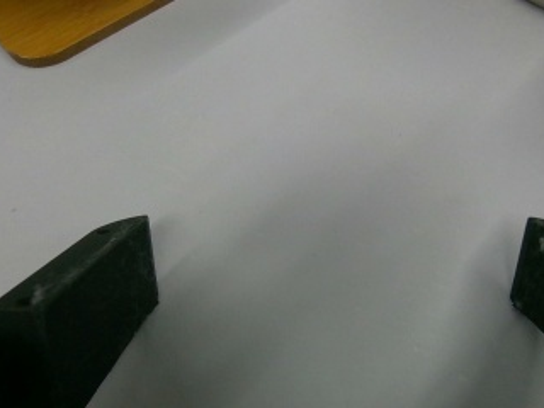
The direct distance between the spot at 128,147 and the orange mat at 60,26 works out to 6.3 cm.
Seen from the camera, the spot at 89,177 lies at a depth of 11.9 cm.
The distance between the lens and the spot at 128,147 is 12.3 cm.
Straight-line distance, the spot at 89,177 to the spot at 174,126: 3.1 cm.
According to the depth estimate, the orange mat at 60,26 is 14.6 cm from the camera.
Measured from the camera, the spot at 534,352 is 8.6 cm away.
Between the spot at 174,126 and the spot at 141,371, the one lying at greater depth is the spot at 174,126.
